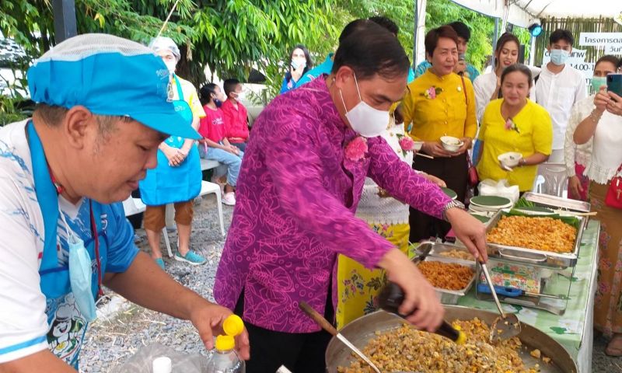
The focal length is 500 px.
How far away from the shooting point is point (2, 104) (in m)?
3.93

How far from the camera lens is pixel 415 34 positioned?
5910 mm

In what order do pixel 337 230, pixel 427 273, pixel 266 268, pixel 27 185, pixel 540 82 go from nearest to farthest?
1. pixel 27 185
2. pixel 337 230
3. pixel 266 268
4. pixel 427 273
5. pixel 540 82

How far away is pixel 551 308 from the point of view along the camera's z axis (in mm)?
1873

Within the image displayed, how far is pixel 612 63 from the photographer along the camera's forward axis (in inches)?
170

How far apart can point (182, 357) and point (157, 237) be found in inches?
131

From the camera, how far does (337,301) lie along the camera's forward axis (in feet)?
5.33

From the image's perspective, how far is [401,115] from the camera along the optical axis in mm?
2654

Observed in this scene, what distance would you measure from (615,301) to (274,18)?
19.3ft

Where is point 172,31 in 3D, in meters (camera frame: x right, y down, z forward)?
(-1.62, -1.81, 5.87)

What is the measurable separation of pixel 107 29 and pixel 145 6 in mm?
793

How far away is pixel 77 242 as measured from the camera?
0.99 m

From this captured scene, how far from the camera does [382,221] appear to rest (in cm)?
244

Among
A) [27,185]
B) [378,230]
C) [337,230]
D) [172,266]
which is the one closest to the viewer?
[27,185]

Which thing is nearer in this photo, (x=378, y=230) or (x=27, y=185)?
(x=27, y=185)

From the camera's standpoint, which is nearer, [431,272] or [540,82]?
[431,272]

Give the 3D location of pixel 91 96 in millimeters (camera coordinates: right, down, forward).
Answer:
(-363, -148, 832)

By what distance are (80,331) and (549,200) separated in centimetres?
269

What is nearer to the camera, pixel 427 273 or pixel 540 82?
pixel 427 273

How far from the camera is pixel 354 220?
1.16m

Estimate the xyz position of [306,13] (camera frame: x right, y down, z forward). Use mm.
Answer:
(-68, -2734, 7957)

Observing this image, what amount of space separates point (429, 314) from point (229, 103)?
6.12 m

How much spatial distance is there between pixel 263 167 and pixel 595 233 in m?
2.26
